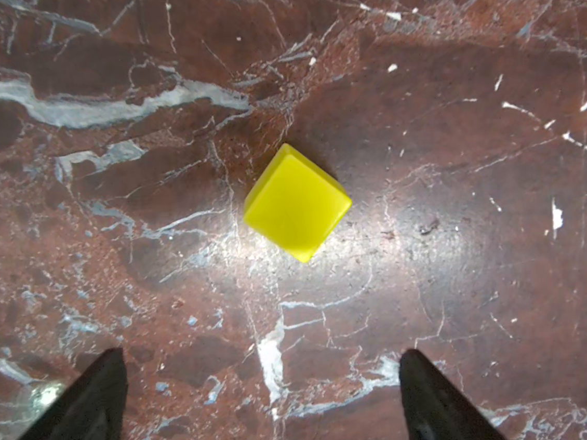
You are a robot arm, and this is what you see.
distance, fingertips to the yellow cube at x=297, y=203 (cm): 5.3
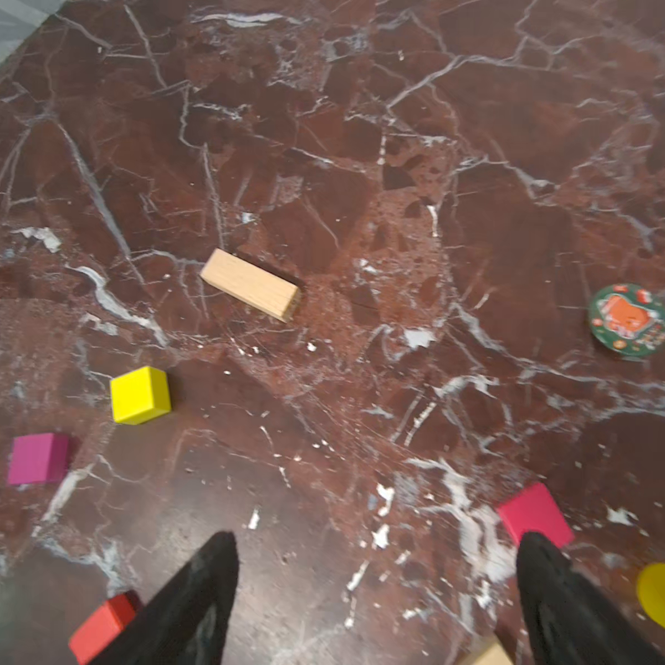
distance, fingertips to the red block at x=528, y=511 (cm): 15.8
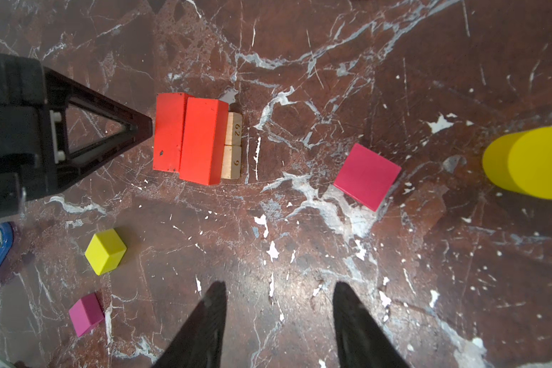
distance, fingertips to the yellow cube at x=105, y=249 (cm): 22.9
